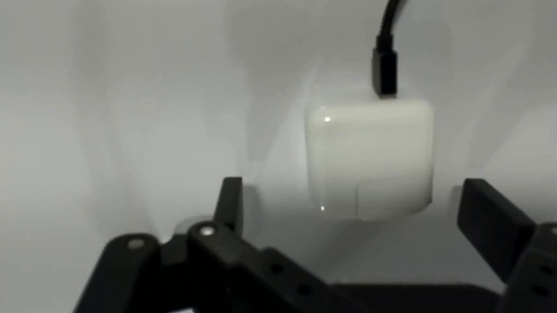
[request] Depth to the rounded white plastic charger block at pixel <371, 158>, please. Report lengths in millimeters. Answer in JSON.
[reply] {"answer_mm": 147}
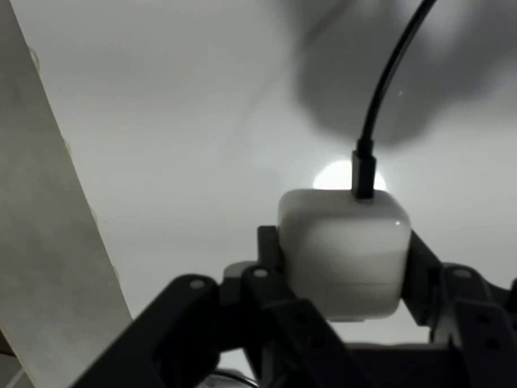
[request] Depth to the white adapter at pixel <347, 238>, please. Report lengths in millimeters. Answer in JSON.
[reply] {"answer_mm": 139}
